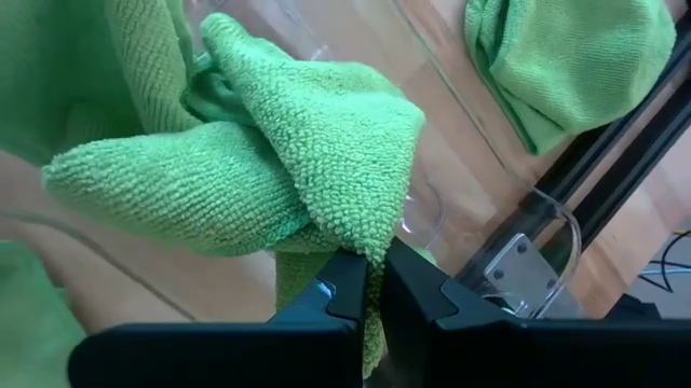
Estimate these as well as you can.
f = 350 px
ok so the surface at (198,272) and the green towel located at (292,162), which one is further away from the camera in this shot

surface at (198,272)

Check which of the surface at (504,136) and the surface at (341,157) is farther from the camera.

surface at (504,136)

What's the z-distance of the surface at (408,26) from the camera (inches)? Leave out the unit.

9.9

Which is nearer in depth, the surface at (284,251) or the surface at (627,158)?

surface at (284,251)

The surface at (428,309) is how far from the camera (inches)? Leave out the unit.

2.5

